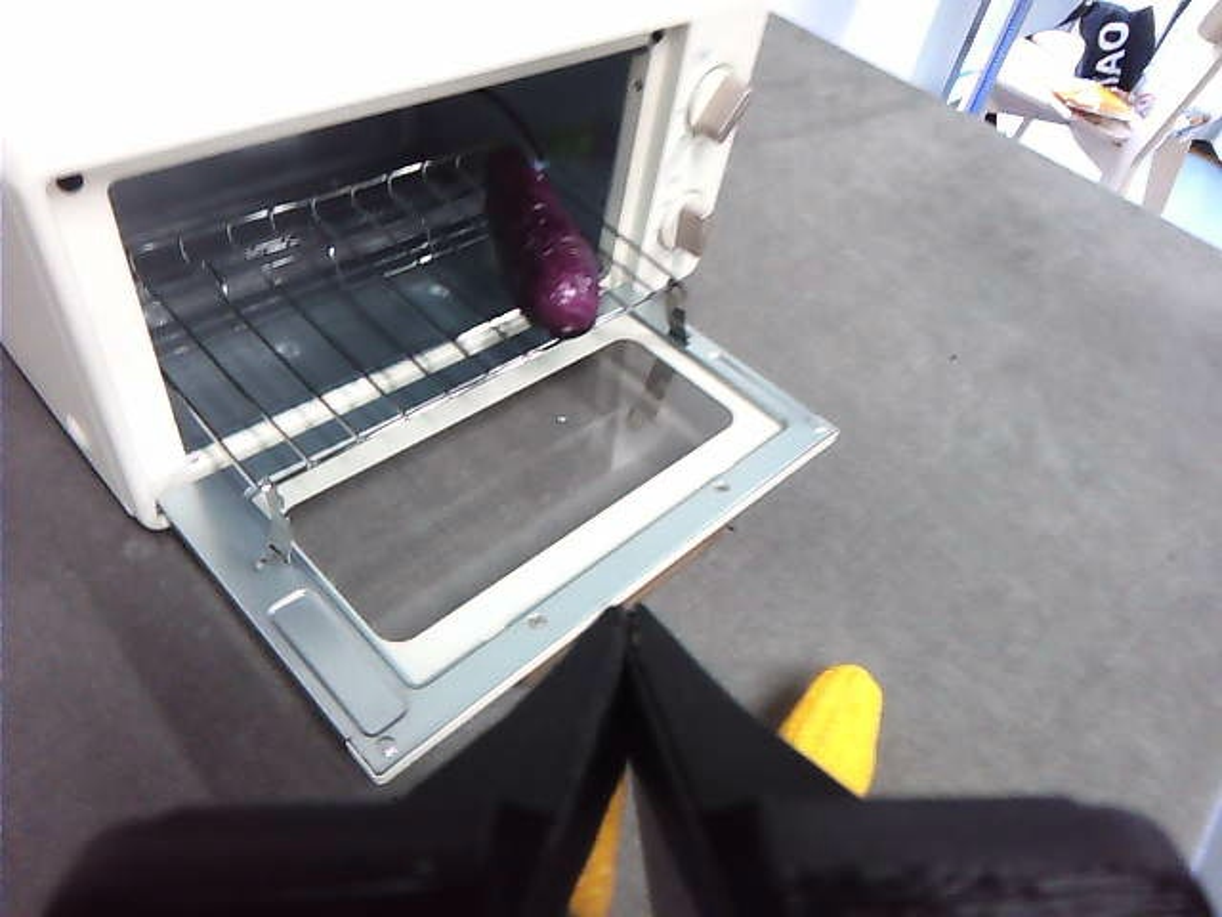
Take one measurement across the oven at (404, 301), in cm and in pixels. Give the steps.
True span ≈ 25.4 cm
Edge pixels: (359, 39), (476, 709)
Span in the image = √((476 - 359)² + (709 - 39)²) = 680 px
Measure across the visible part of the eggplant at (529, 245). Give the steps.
True span ≈ 4.2 cm
Edge pixels: (499, 257), (576, 227)
Span in the image = √((576 - 499)² + (257 - 227)²) = 83 px
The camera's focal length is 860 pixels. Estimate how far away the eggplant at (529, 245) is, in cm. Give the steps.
Depth = focal length · true span / span in the image = 860 · 4.2 / 83 = 43.5 cm
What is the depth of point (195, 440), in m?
0.393
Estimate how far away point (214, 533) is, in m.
0.360
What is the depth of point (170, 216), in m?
0.487
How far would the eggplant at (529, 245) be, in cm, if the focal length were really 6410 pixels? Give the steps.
Depth = focal length · true span / span in the image = 6410 · 4.2 / 83 = 324.4 cm
